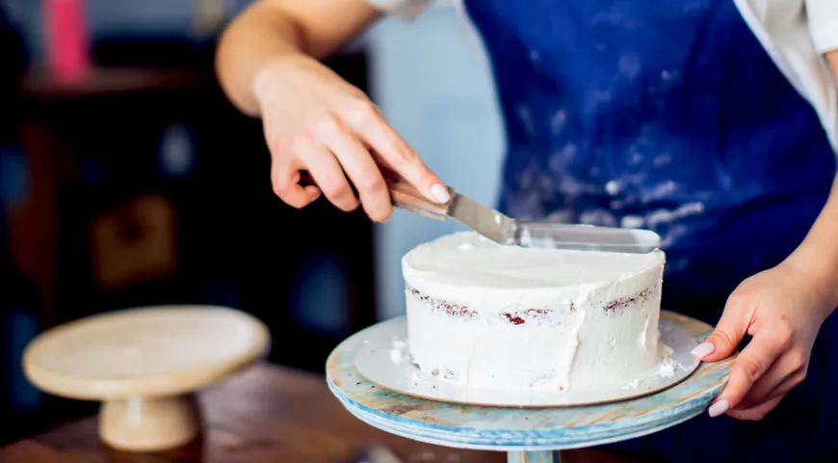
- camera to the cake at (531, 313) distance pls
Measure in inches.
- approx. 39.4 in
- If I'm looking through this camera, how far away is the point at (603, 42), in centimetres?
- approx. 124.2 cm
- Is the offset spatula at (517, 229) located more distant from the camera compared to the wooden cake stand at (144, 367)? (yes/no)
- no
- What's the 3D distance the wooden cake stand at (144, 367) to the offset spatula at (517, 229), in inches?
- approx. 15.5 in
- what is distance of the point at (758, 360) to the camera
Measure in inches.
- approx. 38.3 in
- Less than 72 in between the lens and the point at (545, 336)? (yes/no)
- yes
